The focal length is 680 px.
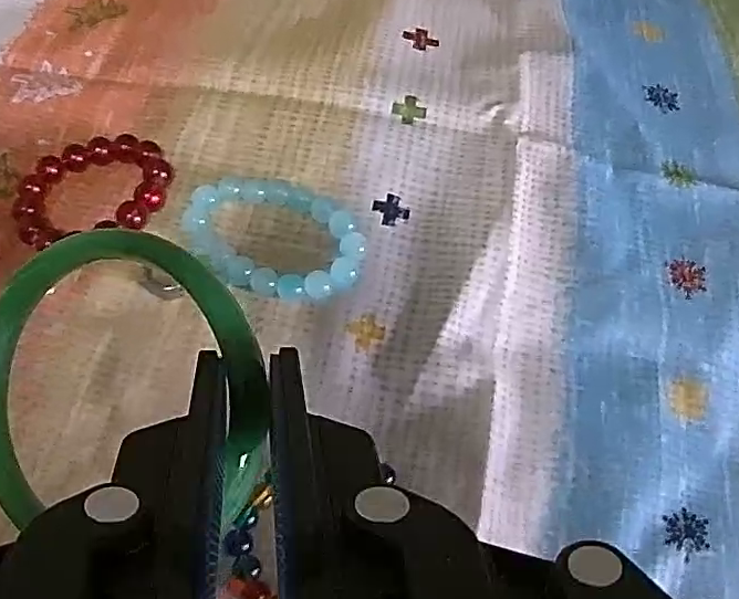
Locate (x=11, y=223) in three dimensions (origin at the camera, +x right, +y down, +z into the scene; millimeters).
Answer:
(-159, -31, 272)

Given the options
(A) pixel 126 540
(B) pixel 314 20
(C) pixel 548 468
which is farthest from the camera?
(B) pixel 314 20

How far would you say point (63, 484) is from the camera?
21.8cm

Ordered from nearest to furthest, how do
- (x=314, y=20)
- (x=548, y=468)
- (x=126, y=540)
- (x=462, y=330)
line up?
(x=126, y=540), (x=548, y=468), (x=462, y=330), (x=314, y=20)

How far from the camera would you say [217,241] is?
0.900ft

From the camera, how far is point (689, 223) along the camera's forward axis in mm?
305

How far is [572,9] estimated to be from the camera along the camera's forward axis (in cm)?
37.5

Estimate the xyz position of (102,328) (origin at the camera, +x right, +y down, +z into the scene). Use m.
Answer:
(-0.104, 0.013, 0.252)

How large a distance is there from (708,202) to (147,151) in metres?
0.275

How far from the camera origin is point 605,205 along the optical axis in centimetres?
30.3

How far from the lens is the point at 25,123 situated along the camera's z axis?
303 mm

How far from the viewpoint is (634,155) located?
0.321 metres

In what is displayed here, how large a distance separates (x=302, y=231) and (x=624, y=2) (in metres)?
0.274

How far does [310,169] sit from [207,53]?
97mm

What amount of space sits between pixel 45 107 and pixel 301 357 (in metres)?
0.189

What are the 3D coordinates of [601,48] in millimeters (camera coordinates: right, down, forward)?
(138, -139, 359)

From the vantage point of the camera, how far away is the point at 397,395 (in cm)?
25.3

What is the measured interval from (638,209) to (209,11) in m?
0.255

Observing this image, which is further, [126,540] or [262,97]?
[262,97]

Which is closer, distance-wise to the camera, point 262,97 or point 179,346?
point 179,346

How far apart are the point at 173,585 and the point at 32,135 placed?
0.292 meters

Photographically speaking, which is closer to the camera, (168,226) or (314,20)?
(168,226)

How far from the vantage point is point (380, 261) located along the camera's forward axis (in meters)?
0.281
